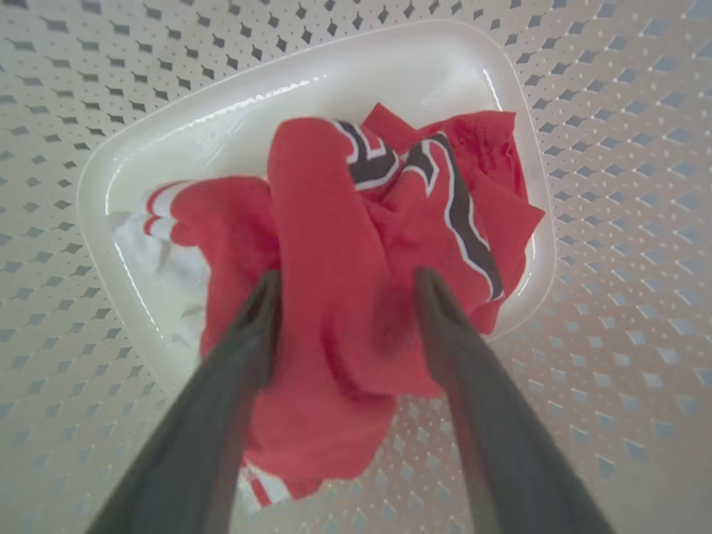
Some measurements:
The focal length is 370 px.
Can you tell how far the perforated basket wall at [629, 147] is from the camera?
a. 36.2 centimetres b. 24.3 centimetres c. 10.9 centimetres d. 16.2 centimetres
d.
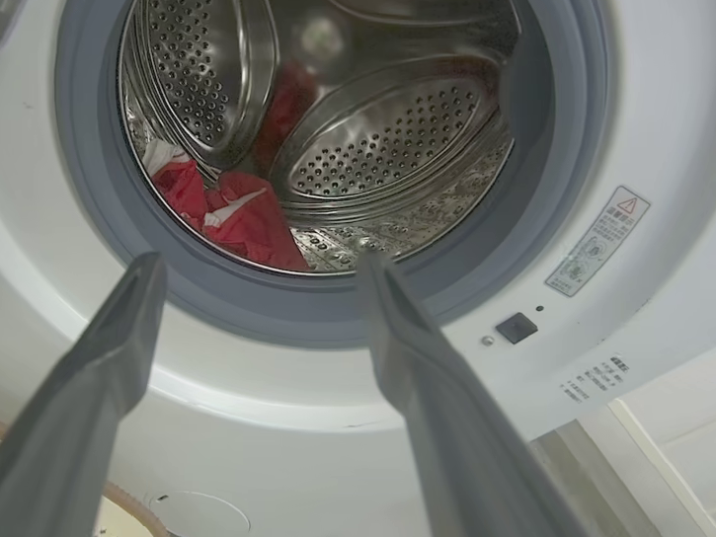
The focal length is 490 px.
Can you tell how far point [8, 354] is from the camera?
a. 112.2 centimetres b. 38.3 centimetres c. 65.5 centimetres
b.
